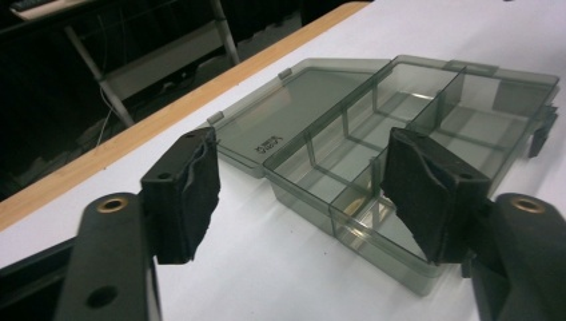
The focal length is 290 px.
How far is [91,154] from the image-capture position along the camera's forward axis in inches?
15.49

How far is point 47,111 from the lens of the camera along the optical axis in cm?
160.2

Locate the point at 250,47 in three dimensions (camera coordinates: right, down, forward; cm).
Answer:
(-24.9, -89.3, 229.4)

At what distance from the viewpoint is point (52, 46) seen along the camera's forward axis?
152.9 cm

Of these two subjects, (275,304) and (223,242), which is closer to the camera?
(275,304)

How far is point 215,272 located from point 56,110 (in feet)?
6.311

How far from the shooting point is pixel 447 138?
0.820 feet

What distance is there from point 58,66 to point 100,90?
228mm

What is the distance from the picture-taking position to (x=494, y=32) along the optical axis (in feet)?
1.229

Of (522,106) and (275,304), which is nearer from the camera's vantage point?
(275,304)

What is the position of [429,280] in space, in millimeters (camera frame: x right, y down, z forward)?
(76, 62, 148)

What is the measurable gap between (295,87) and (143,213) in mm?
317

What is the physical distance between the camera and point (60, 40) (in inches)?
59.54

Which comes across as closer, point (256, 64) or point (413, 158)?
point (413, 158)

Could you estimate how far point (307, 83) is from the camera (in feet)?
1.213

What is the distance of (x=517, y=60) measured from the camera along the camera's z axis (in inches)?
12.37

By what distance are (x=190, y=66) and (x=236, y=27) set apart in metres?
0.457
